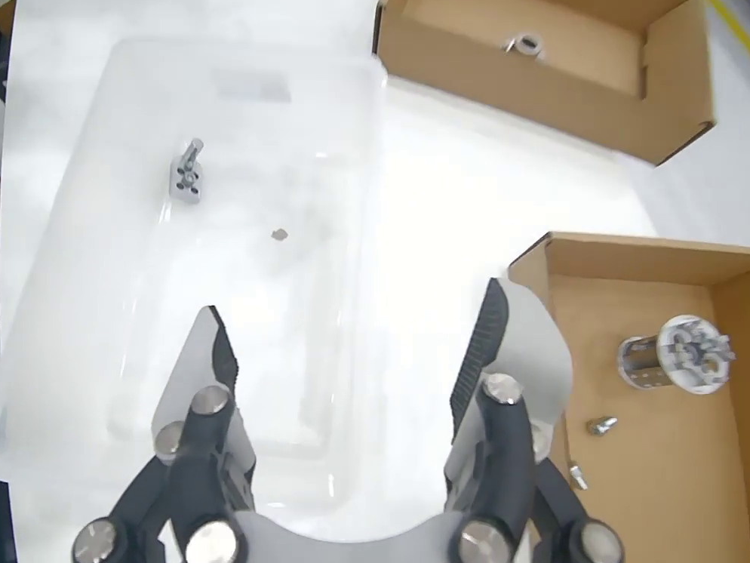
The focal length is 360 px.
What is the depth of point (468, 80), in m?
0.36
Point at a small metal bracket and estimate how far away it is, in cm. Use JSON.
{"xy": [185, 177], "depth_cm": 31.4}
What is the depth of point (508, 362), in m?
0.09
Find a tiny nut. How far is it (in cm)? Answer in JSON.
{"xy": [278, 236], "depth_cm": 31.5}
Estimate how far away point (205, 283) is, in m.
0.30
